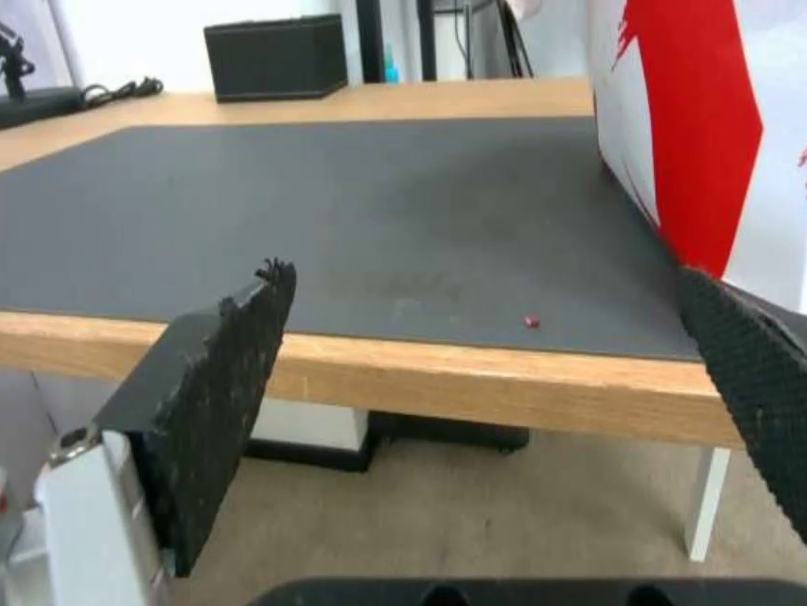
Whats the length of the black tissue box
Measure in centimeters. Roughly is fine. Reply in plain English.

23 cm, roughly.

